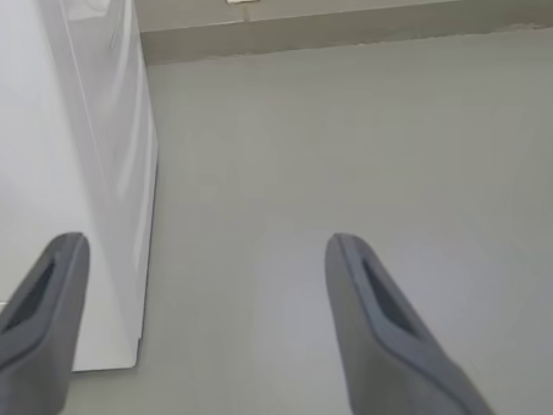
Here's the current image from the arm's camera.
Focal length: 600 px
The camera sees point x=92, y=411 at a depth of 571 millimetres.
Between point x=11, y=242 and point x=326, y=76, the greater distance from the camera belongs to point x=326, y=76.
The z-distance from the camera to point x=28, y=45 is 356 millimetres.
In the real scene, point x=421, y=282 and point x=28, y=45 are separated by 489 millimetres, point to point.
